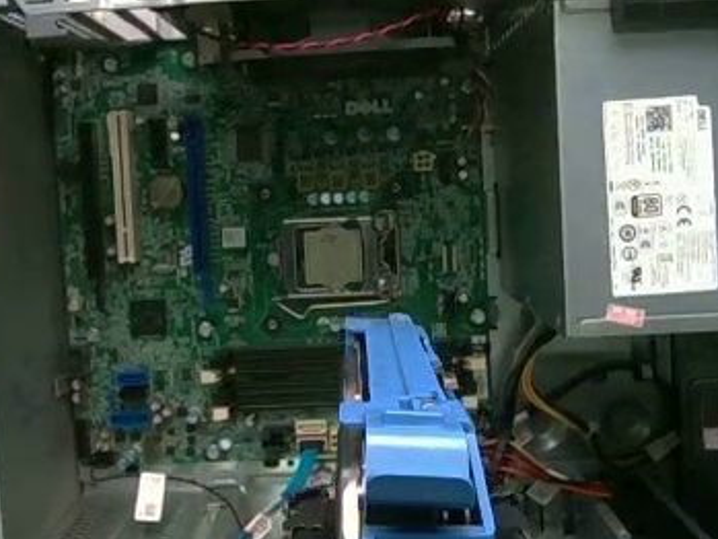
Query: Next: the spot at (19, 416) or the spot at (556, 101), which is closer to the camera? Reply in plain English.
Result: The spot at (556, 101) is closest.
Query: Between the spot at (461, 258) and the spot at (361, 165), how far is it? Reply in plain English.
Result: About 78 mm, straight-line.
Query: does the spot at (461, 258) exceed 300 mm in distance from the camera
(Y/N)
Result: Y
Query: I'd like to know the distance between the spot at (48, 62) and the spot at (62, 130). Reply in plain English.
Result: Approximately 39 mm.
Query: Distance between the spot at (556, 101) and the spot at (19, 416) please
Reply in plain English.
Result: Around 279 mm.
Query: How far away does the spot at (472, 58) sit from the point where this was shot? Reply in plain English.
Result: That's 451 mm.
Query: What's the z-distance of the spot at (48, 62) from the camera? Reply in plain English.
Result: The camera is 451 mm from the spot at (48, 62).
